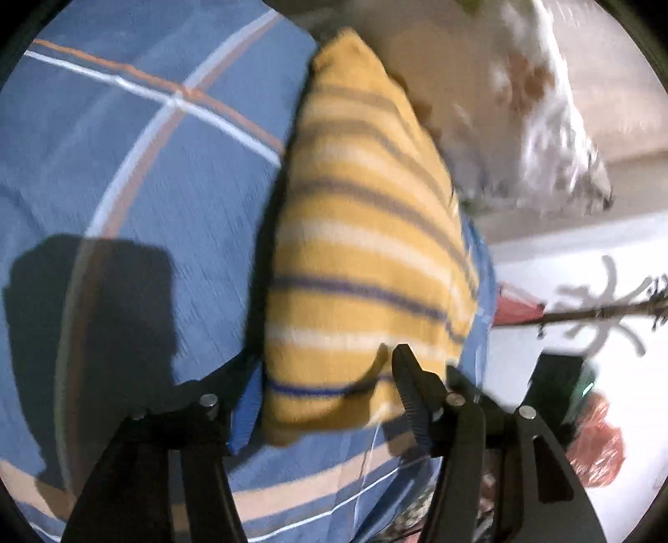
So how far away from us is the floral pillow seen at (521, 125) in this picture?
18.9 cm
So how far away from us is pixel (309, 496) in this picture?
12.3 cm
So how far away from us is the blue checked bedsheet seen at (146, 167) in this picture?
7.5 cm
